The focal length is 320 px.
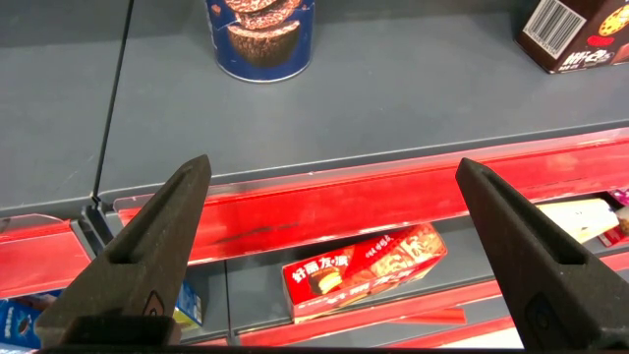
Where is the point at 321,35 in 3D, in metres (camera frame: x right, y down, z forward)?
(0.007, -0.105, 0.238)

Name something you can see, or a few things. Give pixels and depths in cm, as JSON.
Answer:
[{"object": "red rail", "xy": [323, 211], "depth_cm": 18.0}]

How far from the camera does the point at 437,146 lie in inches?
7.20

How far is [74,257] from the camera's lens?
0.586 feet

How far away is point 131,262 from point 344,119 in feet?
0.468

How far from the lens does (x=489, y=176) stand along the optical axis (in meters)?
0.107

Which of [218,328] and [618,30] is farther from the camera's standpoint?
[218,328]

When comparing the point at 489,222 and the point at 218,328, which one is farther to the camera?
the point at 218,328

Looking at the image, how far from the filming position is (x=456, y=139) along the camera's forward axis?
18.6cm

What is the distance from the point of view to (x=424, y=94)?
20.6 cm

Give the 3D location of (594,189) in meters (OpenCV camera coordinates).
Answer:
(0.187, 0.009, 0.211)

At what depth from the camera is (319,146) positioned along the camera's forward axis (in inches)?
7.11

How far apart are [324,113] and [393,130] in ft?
0.138

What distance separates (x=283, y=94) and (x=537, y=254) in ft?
0.526

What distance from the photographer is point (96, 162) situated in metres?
0.171

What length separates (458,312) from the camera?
555 millimetres

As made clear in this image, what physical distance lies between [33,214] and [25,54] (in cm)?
12.8

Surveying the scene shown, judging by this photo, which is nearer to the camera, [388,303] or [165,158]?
[165,158]
